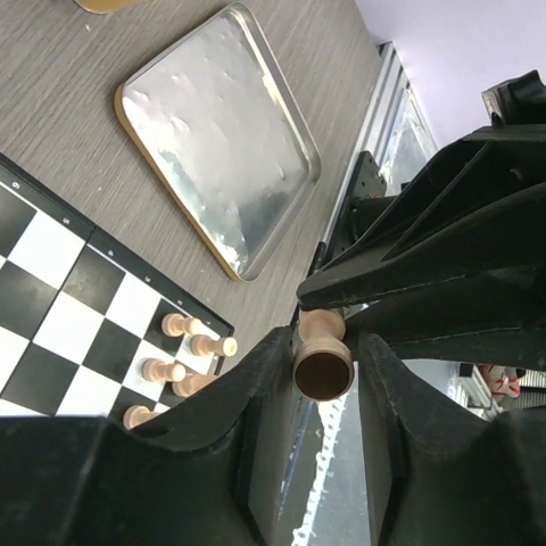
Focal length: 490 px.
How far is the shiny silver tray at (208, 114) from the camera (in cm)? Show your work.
Actual span ≈ 18.8 cm
Edge pixels: (171, 46), (292, 220)
Span in pixels = √((292 - 171)² + (220 - 46)²) = 212 px
Depth = focal length · actual span / span in pixels = 490 · 18.8 / 212 = 43.5 cm
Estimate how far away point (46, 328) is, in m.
0.269
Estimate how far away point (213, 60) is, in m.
0.406
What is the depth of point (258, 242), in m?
0.449
